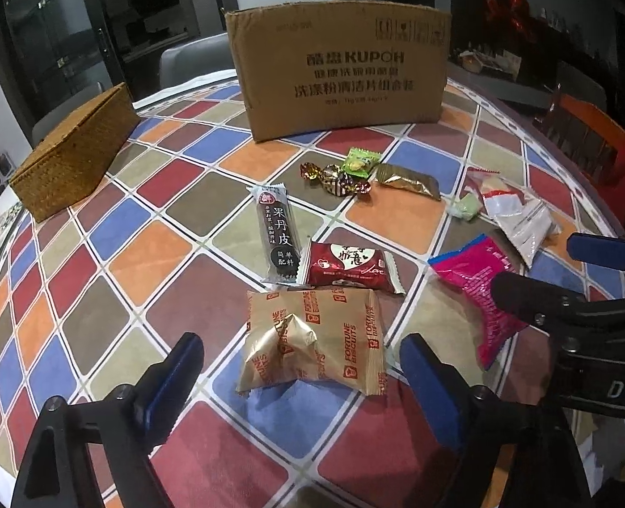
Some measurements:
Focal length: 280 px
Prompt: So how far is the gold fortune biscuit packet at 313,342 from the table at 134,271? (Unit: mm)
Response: 166mm

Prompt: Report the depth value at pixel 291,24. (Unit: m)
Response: 0.181m

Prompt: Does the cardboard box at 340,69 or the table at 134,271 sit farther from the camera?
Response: The cardboard box

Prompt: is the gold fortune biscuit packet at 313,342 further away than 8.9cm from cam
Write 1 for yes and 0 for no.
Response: 1

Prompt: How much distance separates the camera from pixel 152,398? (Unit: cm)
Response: 6.4cm

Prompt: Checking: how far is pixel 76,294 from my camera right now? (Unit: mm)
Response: 181mm

